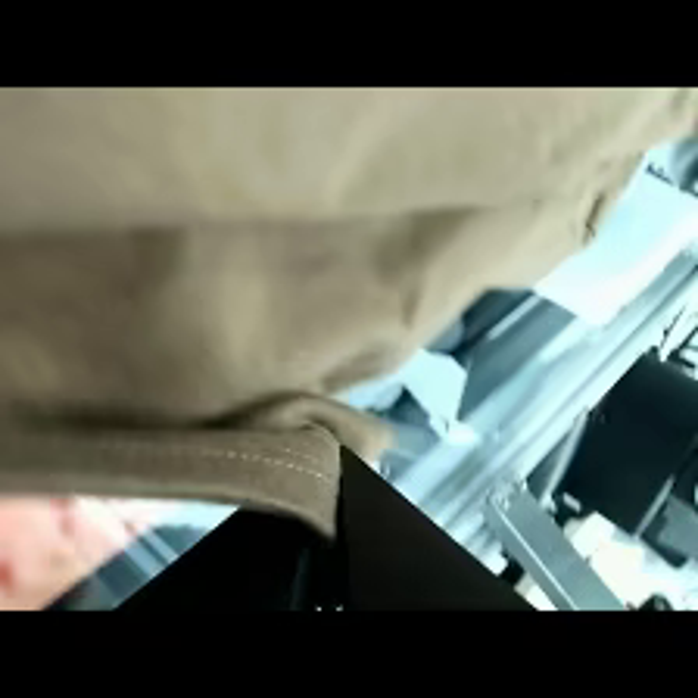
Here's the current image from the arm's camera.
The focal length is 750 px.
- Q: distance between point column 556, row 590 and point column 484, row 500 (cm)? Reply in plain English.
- It comes to 6.8 centimeters.
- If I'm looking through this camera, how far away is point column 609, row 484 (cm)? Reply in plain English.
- It's 58.9 centimeters away.
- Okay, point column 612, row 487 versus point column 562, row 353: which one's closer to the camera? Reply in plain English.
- Point column 562, row 353 is closer to the camera.
